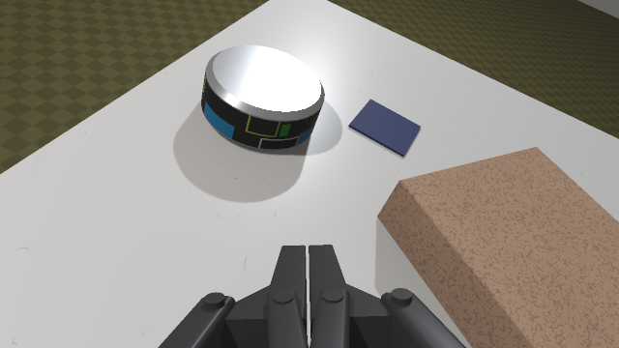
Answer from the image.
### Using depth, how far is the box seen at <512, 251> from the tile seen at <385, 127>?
About 150 millimetres.

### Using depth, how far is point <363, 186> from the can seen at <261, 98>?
About 93 millimetres.

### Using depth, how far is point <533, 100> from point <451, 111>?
About 134 millimetres.

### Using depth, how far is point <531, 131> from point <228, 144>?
About 305 millimetres.

